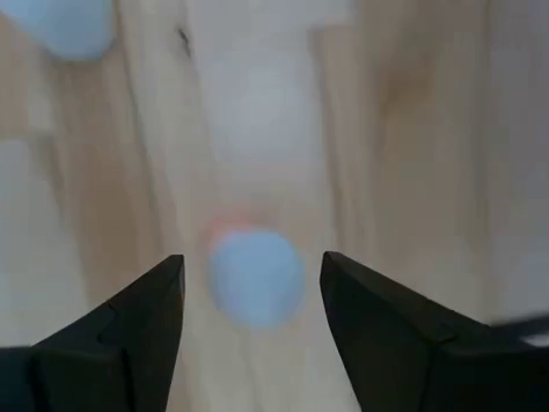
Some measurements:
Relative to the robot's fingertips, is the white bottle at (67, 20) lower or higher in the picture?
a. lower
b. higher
b
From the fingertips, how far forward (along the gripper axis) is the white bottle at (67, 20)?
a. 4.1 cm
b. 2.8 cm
a
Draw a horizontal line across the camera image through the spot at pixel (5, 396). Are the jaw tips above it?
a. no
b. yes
b
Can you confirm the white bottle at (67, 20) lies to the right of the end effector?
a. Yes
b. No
b
